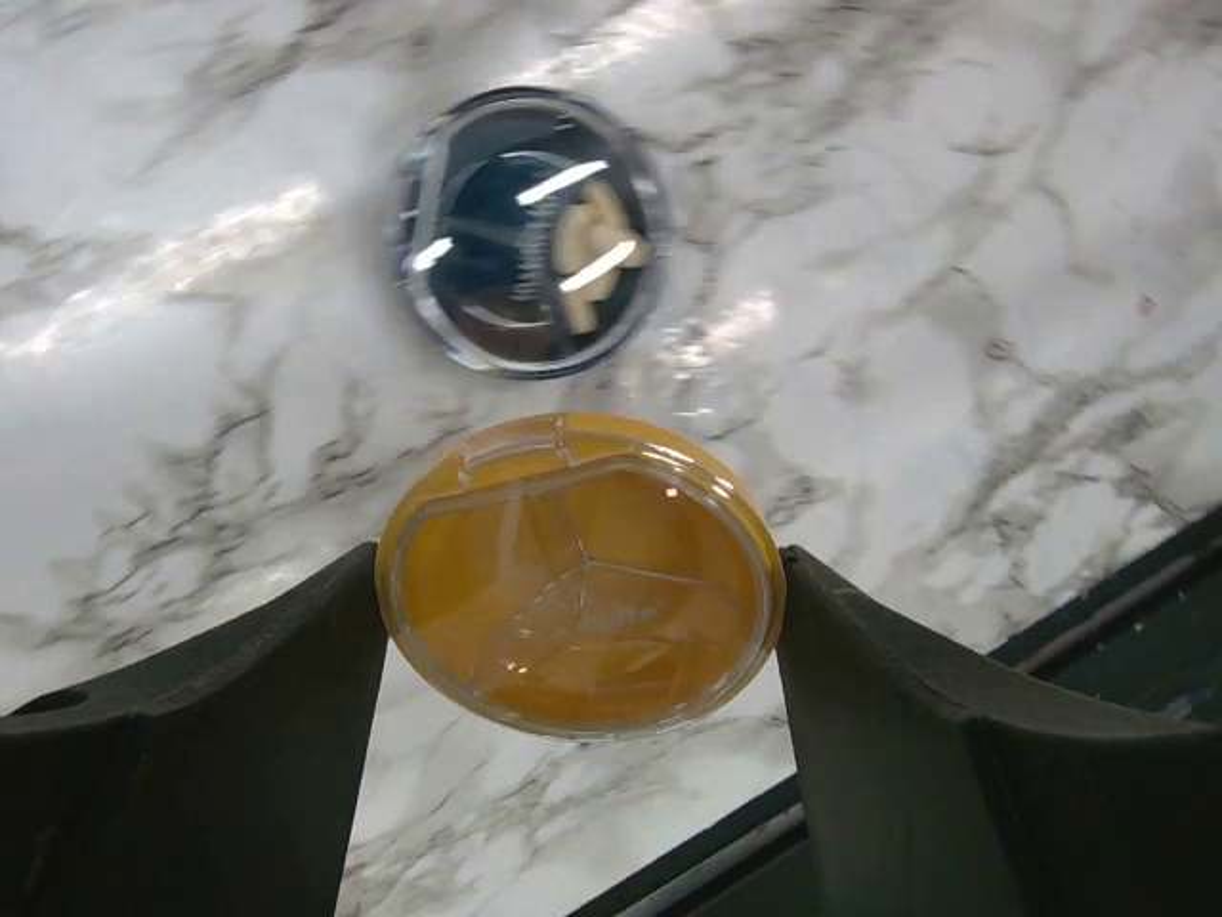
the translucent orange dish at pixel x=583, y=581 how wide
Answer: ~7 cm
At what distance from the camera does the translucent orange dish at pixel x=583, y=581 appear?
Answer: ~13 cm
